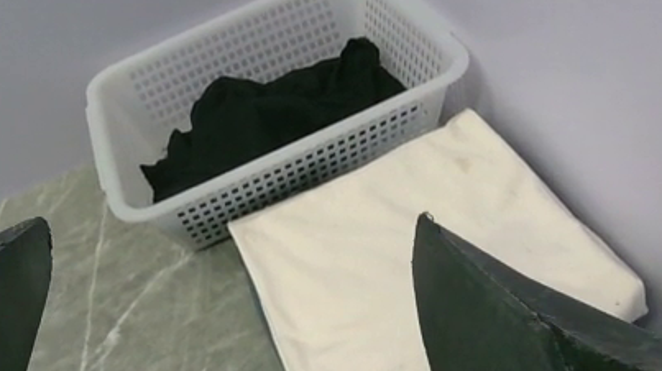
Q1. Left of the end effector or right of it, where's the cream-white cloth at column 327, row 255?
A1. right

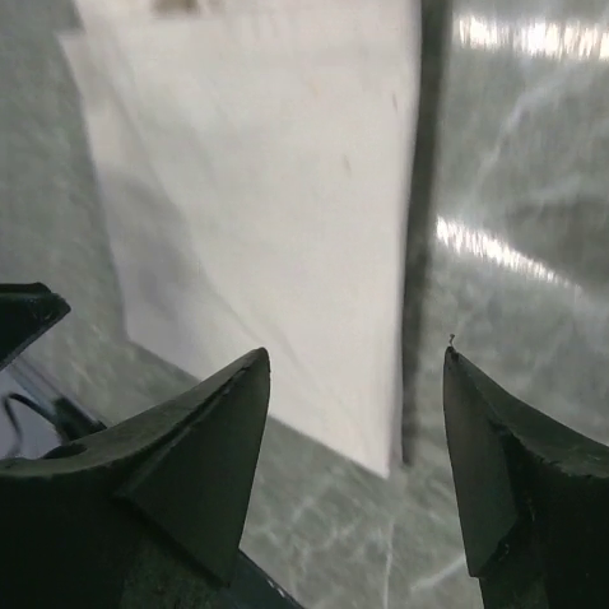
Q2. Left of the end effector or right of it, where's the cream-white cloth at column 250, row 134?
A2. left

